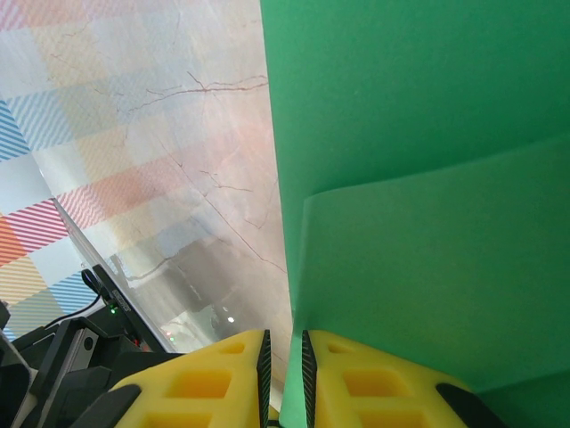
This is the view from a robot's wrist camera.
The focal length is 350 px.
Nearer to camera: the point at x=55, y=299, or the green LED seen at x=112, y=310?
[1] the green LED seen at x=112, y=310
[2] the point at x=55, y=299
1

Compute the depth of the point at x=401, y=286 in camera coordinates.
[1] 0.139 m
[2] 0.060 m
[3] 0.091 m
2

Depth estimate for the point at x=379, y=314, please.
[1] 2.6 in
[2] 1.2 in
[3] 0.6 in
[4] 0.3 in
1

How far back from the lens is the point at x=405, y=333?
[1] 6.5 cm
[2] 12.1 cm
1

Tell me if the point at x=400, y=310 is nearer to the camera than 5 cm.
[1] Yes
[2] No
2

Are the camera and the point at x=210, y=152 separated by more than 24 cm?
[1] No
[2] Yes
1

